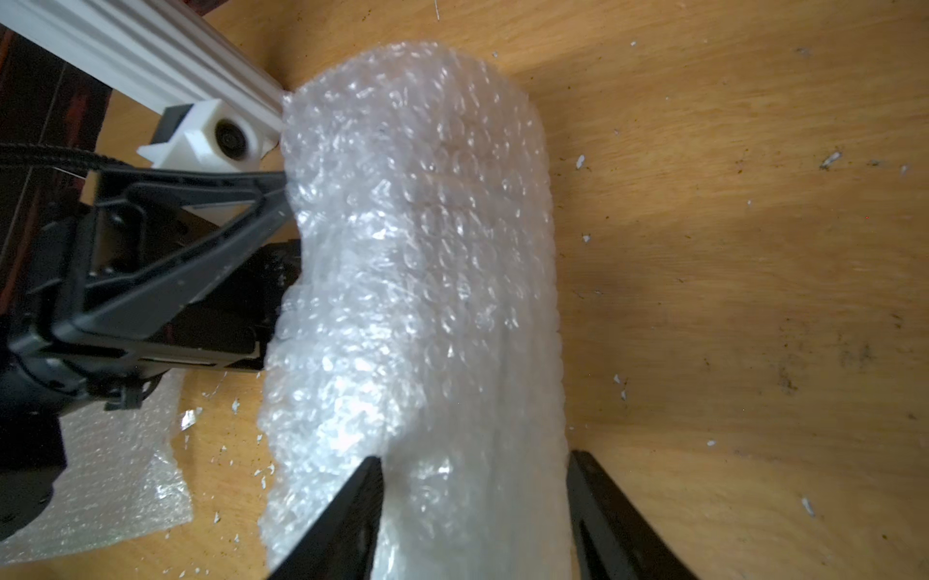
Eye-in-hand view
fingertips to the bubble wrap @ (121, 498), forward component along the gripper's axis only? A rough figure will do. Tell me briefly.

Still 125 mm.

Does reaching the bubble wrap @ (121, 498) mean moving the hand left or right? Tell me briefly.

Going by the photo, left.

